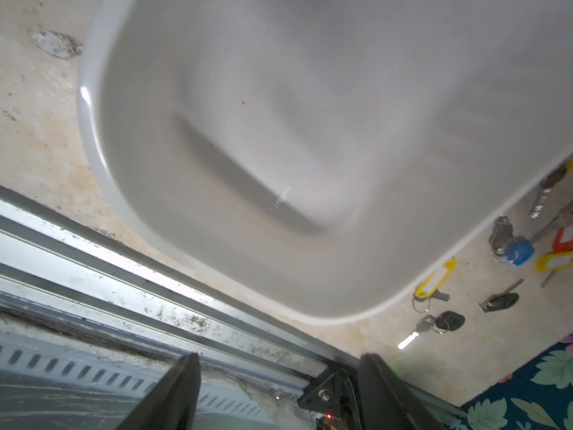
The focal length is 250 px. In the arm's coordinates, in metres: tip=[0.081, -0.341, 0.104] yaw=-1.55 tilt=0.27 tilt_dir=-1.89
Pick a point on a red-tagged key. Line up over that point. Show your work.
Red-tagged key: at (568, 235)
Spot straight below the gripper: (253, 226)
Error right in the picture ≈ 0.340 m
Error up in the picture ≈ -0.064 m
Picture right, in the arm's axes = (cos(yaw), sin(yaw)) = (cos(-1.55), sin(-1.55)) = (0.021, -1.000)
Picture up, in the arm's axes = (-sin(yaw), cos(yaw)) = (1.000, 0.021)
Move = error right × picture right + error up × picture up = 0.340 × (0.021, -1.000) + (-0.064) × (1.000, 0.021) = (-0.057, -0.341) m
Target = tip + move = (0.081, -0.341) + (-0.057, -0.341) = (0.024, -0.682) m
Length of the move = √((-0.057)² + (-0.341)²) = 0.346 m
Lined up to begin with (within 0.02 m)? 0.346 ≥ 0.02, so no
